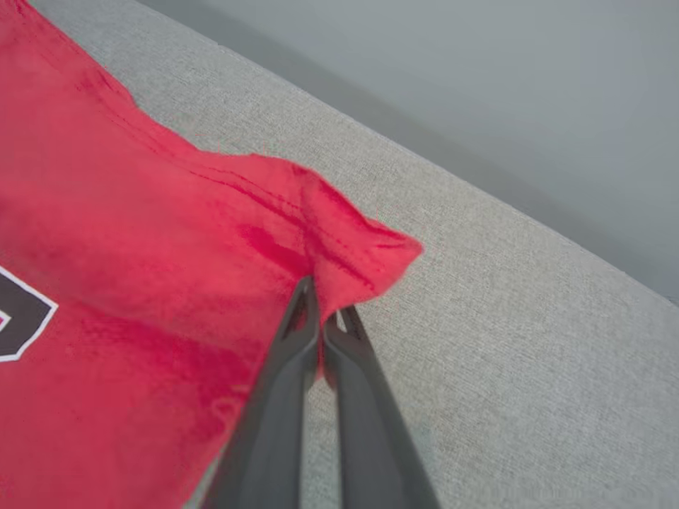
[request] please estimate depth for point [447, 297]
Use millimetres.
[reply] 214 mm
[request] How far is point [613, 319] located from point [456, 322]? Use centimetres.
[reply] 11.8 cm
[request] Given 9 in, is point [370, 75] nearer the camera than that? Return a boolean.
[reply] false
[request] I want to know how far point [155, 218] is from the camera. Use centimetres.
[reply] 17.5 cm
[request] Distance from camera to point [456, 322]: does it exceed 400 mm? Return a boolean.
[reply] false
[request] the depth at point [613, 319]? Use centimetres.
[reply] 24.3 cm
